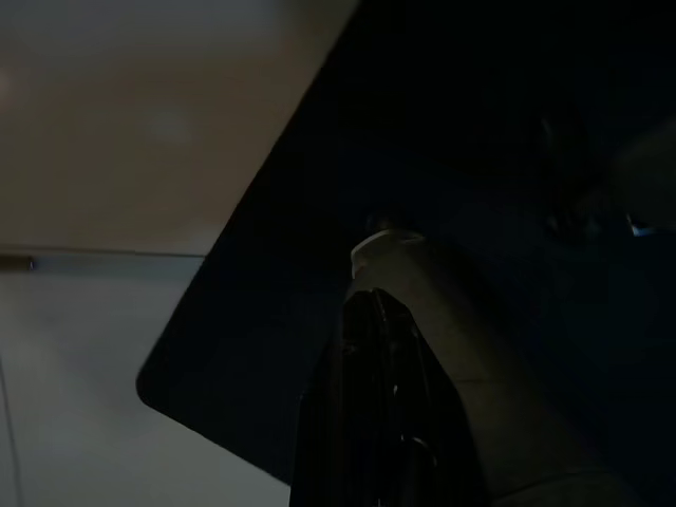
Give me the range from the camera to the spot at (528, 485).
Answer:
8.7 centimeters from the camera.
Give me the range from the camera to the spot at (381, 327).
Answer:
8.6 centimeters from the camera.
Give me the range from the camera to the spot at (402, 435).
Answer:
6.6 centimeters from the camera.
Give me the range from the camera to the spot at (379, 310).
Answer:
9.2 centimeters from the camera.
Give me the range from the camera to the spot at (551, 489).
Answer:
8.4 centimeters from the camera.
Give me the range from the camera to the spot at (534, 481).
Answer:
8.7 centimeters from the camera.
